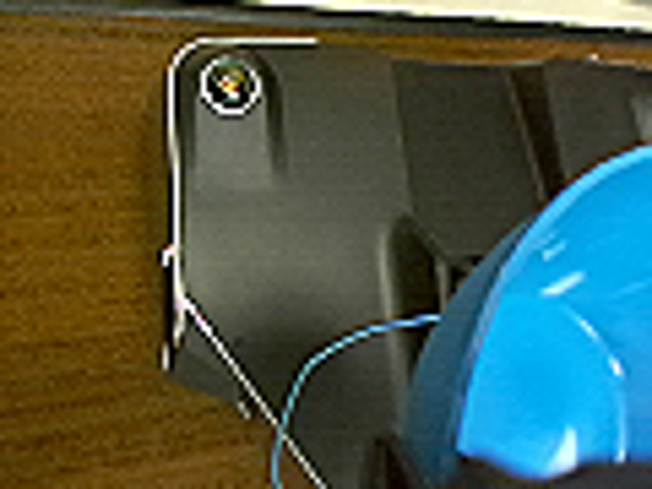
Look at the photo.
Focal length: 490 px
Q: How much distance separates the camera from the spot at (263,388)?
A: In camera coordinates, the spot at (263,388) has a depth of 40.9 centimetres.
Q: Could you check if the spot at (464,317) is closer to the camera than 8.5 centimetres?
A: no
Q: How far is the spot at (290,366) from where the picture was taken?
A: The spot at (290,366) lies at roughly 41.9 centimetres from the camera.
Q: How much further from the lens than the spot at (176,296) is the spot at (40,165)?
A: Depth-wise, the spot at (40,165) exceeds the spot at (176,296) by 26.6 centimetres.
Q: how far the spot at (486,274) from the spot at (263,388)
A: The distance separating the spot at (486,274) and the spot at (263,388) is roughly 31.0 centimetres.
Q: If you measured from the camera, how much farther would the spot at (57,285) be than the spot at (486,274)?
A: Measured from the camera, the spot at (57,285) sits behind the spot at (486,274) by 53.7 centimetres.
